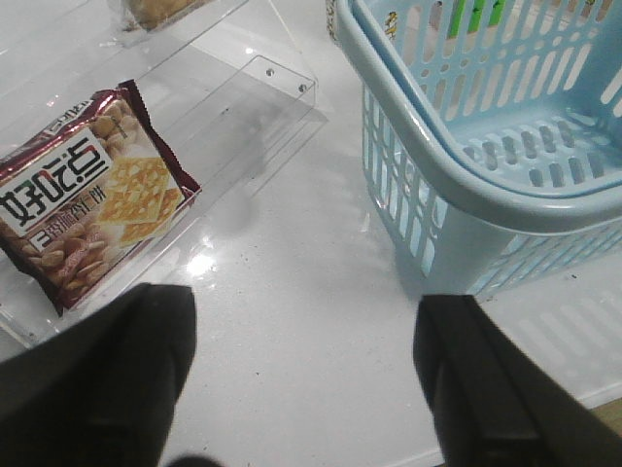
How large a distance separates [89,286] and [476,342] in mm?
345

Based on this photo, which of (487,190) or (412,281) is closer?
(487,190)

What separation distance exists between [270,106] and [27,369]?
0.470 metres

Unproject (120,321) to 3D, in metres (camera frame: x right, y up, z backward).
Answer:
(-0.037, -0.021, -0.092)

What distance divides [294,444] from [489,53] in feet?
1.151

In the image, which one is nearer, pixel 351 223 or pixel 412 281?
pixel 412 281

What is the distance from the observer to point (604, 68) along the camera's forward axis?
1.517 feet

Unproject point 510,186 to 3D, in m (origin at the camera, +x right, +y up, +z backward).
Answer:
(0.093, 0.012, -0.225)

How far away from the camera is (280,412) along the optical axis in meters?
0.339

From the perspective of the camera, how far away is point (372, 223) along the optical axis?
433 millimetres

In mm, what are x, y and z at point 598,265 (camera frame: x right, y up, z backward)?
(242, -45, -407)

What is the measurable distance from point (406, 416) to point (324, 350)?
0.074 m

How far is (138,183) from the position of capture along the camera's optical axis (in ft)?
1.229

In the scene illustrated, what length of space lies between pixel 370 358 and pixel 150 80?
0.396 m

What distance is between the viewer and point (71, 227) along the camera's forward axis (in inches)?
13.45

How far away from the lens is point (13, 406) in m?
0.064

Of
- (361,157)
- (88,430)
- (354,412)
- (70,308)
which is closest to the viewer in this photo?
(88,430)

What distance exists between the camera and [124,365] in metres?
0.085

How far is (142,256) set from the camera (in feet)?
1.318

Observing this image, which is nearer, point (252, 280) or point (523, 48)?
point (252, 280)

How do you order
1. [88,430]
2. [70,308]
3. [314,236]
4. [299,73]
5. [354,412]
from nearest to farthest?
[88,430] → [354,412] → [70,308] → [314,236] → [299,73]

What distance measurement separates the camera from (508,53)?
0.425 m

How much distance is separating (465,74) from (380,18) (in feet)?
0.369
